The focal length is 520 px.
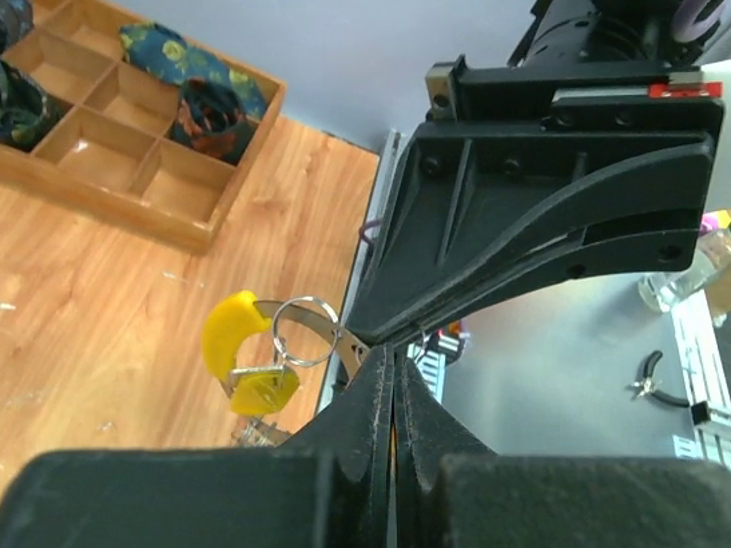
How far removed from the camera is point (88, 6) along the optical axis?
64.6cm

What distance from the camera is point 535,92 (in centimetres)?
17.7

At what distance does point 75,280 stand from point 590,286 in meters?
0.658

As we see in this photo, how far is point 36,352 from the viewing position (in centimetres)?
45.8

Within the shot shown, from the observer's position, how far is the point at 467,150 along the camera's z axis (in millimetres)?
180

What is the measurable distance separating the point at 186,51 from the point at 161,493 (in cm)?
67.2

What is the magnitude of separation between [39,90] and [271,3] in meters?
0.295

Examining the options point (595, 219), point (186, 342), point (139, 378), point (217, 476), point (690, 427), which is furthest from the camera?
point (690, 427)

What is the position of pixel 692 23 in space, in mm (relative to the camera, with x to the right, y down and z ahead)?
(128, -98, 199)

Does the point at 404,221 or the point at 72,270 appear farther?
the point at 72,270

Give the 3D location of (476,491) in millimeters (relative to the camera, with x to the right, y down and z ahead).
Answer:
(7, 14, 32)

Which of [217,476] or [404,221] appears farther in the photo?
[404,221]

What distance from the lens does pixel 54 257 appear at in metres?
0.508

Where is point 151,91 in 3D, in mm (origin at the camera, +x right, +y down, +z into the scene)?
(-244, -208, 616)

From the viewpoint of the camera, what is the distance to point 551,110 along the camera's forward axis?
16.6 centimetres

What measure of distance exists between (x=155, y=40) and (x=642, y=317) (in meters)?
0.746

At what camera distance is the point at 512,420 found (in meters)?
0.585

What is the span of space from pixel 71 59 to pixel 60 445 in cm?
43.1

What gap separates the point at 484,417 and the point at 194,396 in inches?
12.13

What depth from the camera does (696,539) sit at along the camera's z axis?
29 millimetres

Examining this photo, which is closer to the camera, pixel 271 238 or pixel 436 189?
pixel 436 189

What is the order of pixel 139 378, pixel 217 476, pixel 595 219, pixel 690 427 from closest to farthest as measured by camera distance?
pixel 217 476, pixel 595 219, pixel 139 378, pixel 690 427

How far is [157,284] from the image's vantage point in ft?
1.736
